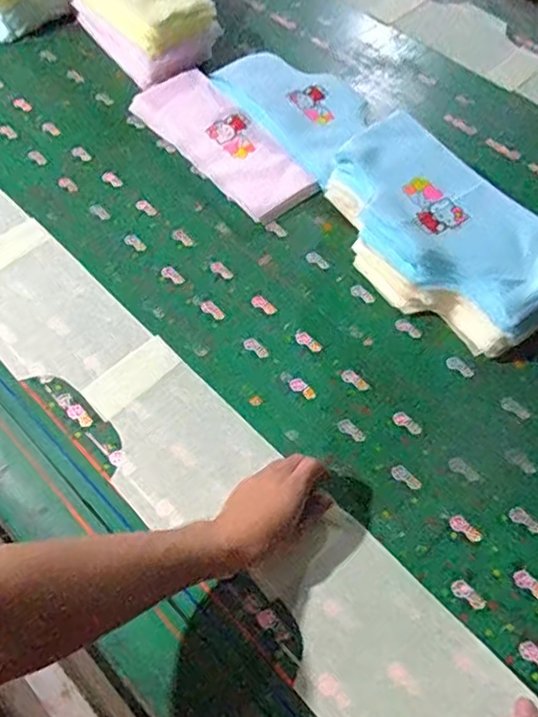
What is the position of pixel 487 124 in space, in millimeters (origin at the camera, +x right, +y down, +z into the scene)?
(346, -371, 923)

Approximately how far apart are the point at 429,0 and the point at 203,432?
3.203 ft

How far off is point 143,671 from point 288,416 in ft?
0.951

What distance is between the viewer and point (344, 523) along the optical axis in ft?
1.942

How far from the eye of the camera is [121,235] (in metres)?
0.797

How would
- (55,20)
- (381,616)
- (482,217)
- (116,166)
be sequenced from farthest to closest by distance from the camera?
(55,20) > (116,166) > (482,217) > (381,616)

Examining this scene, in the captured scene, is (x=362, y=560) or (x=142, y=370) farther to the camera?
(x=142, y=370)

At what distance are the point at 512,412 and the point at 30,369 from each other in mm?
556

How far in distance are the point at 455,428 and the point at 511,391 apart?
84 mm

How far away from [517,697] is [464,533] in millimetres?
146

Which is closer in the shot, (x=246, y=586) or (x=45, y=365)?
(x=246, y=586)

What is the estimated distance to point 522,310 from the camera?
2.034ft

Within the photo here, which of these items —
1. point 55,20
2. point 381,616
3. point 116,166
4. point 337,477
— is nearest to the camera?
point 381,616

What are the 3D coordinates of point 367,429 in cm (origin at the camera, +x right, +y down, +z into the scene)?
(11.0, 8.0, 65.1)

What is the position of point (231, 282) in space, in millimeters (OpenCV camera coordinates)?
(-49, -99, 757)

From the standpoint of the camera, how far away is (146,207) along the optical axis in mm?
827

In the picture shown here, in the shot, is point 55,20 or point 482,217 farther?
point 55,20

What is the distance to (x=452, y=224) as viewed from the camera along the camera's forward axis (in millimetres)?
668

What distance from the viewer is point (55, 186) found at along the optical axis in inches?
33.22

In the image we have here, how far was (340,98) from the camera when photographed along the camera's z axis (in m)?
0.916

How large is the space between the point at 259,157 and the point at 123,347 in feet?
1.192

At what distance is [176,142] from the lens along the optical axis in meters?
0.885

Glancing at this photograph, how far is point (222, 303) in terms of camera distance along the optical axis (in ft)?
2.425
